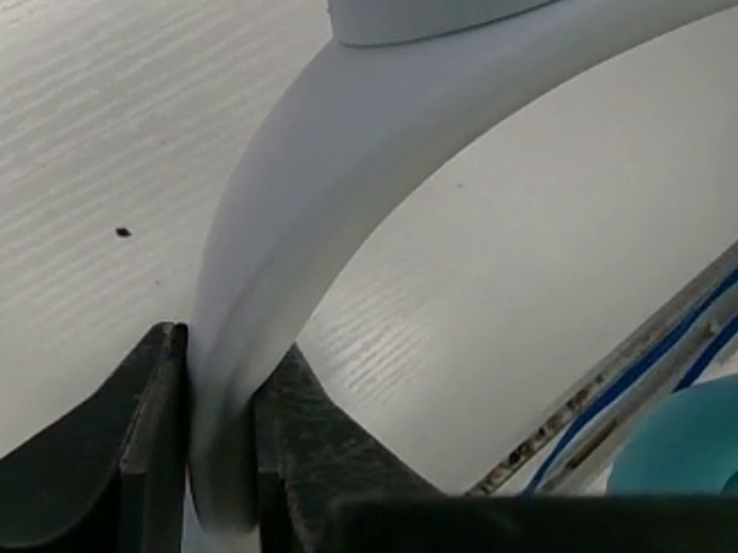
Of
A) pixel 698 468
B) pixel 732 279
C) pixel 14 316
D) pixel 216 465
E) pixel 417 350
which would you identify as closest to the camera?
pixel 216 465

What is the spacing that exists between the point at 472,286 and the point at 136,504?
0.265m

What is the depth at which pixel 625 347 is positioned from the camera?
14.88 inches

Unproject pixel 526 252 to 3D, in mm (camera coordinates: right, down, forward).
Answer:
(60, -9, 352)

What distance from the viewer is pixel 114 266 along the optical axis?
0.270m

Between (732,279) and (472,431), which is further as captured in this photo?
(732,279)

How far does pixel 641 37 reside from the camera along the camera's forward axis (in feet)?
0.284

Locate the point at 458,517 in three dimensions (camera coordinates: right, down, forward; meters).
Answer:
(0.003, 0.009, 0.034)

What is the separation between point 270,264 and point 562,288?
0.272 m

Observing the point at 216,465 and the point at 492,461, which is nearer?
the point at 216,465

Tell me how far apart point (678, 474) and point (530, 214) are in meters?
0.176

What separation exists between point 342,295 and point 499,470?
3.68 inches

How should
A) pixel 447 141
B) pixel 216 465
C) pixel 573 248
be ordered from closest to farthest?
1. pixel 447 141
2. pixel 216 465
3. pixel 573 248

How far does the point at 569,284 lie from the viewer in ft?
1.192

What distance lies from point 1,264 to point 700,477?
192 millimetres

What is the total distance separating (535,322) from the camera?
354 millimetres

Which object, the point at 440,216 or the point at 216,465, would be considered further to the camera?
the point at 440,216

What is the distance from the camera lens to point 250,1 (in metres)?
0.295

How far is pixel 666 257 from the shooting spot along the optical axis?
390mm

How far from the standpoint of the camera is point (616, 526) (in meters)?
0.035

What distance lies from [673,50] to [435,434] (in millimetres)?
198

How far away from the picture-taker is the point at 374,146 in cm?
9.5

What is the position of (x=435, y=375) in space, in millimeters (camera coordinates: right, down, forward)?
(24, 36, 330)
